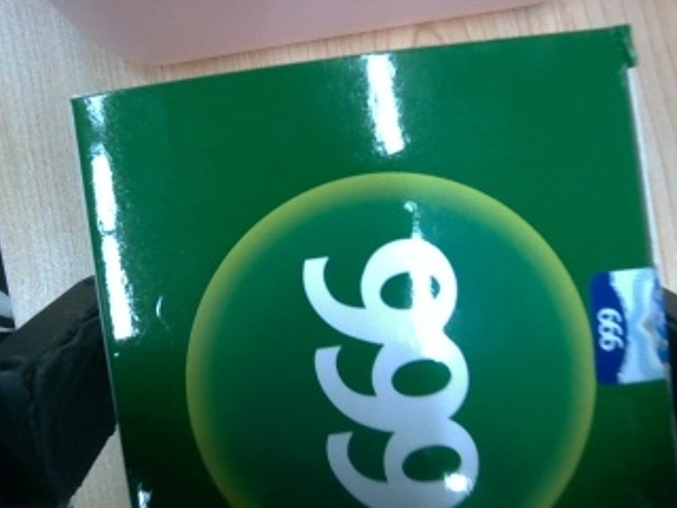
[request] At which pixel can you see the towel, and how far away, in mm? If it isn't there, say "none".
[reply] none
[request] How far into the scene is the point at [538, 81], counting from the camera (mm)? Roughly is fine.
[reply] The camera is 62 millimetres from the point at [538, 81].
